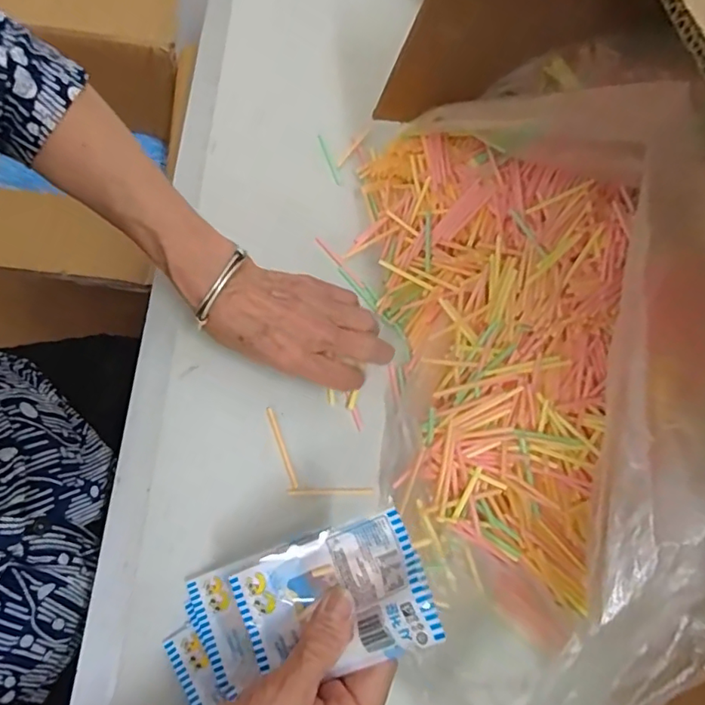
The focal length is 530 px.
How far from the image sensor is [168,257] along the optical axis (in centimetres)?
34.7

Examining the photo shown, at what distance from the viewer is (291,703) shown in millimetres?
230

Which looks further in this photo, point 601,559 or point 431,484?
point 431,484

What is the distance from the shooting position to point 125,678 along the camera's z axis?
30.7cm

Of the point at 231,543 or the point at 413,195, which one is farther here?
the point at 413,195

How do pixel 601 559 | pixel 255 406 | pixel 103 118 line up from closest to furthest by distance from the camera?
pixel 601 559 < pixel 103 118 < pixel 255 406

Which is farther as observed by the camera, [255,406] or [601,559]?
[255,406]

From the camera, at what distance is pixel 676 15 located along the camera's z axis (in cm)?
23.2

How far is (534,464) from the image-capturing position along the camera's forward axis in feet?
1.335

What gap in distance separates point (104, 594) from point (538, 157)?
1.508 feet

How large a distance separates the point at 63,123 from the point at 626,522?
1.224 feet

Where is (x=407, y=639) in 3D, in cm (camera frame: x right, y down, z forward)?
(2.5, 13.6, 25.0)

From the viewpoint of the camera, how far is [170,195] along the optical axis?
35.1cm

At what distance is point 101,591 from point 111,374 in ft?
0.856

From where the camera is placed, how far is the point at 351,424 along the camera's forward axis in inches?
16.26

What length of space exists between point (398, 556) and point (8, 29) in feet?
1.248

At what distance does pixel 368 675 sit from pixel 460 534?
14.5 centimetres

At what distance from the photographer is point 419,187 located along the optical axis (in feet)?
1.687

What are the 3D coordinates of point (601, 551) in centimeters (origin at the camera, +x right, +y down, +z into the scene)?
(9.9, 8.2, 23.1)

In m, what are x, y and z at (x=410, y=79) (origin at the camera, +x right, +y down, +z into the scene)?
(0.044, -0.230, 0.481)

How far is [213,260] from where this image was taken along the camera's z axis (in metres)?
0.354

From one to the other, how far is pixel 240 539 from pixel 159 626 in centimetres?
7.6

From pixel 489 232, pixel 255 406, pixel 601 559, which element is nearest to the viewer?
pixel 601 559
